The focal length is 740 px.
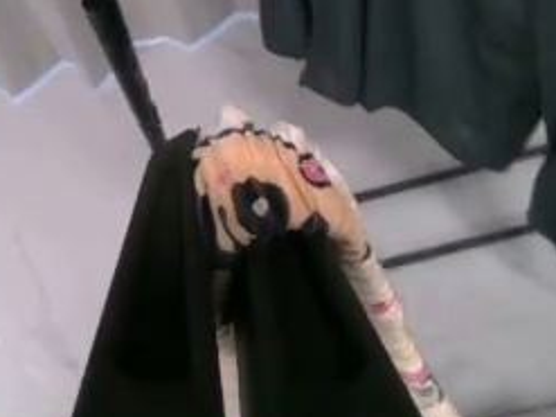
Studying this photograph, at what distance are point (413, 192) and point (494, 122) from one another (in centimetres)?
44.6

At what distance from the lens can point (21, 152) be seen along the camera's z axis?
5.064 ft

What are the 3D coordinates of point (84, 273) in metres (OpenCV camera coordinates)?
(-0.380, 0.130, 1.404)

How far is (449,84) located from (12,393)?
924mm

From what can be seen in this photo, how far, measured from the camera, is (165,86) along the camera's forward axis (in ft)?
5.219

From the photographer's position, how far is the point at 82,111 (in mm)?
1582

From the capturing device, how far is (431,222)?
4.598 feet

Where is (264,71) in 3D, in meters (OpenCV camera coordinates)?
(-0.033, -0.296, 1.587)

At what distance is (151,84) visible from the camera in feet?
5.228

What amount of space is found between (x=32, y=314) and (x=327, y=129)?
2.263ft

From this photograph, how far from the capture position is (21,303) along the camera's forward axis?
138.5cm

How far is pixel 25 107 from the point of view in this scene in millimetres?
1594

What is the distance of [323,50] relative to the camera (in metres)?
1.029

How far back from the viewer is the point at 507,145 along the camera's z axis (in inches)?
40.27

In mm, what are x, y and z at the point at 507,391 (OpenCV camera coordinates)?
(356, 290, 1261)
